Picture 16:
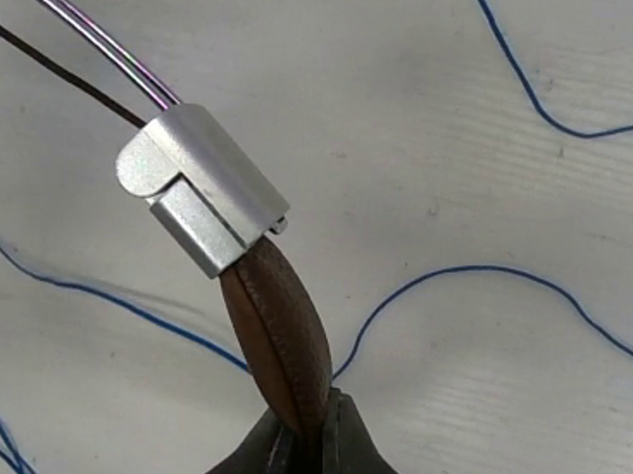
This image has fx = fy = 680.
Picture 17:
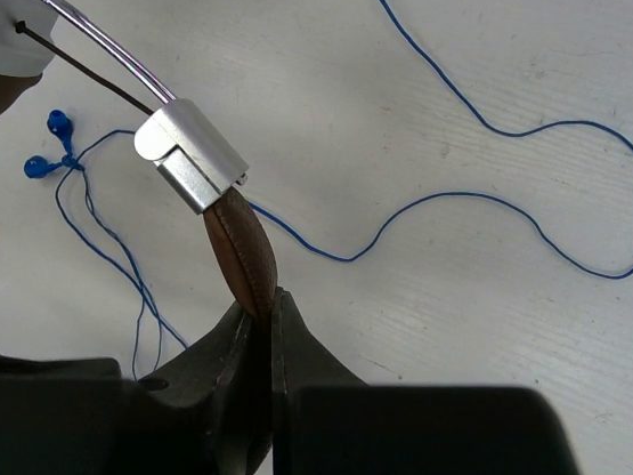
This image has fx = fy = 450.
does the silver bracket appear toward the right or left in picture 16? left
